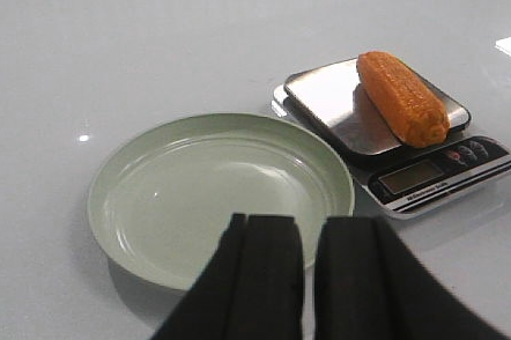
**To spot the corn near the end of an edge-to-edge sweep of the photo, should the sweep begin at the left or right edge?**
left

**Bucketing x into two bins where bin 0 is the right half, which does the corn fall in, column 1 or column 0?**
column 0

